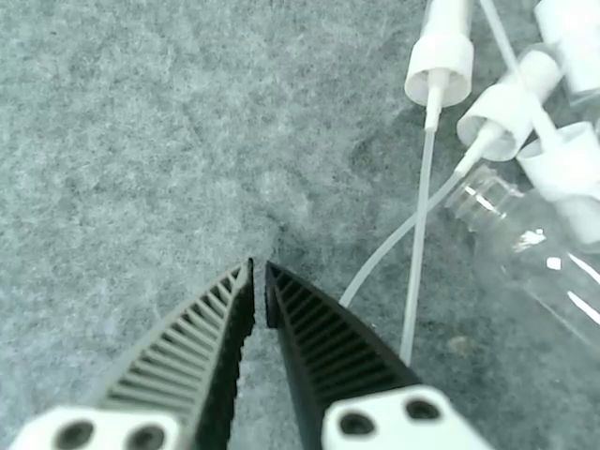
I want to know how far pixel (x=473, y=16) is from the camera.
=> Pixel (x=473, y=16) is at a depth of 15.9 centimeters.
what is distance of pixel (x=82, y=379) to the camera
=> In camera coordinates, pixel (x=82, y=379) has a depth of 14.0 centimeters.
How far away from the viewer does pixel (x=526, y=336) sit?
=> Pixel (x=526, y=336) is at a depth of 13.8 centimeters.
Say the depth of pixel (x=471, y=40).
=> Pixel (x=471, y=40) sits 15.8 centimeters from the camera.
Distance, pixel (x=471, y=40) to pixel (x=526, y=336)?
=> The segment joining pixel (x=471, y=40) and pixel (x=526, y=336) has a length of 10.7 centimeters.
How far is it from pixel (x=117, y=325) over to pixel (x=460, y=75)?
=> Measured point to point, pixel (x=117, y=325) and pixel (x=460, y=75) are 14.0 centimeters apart.
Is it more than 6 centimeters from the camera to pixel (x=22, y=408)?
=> Yes.
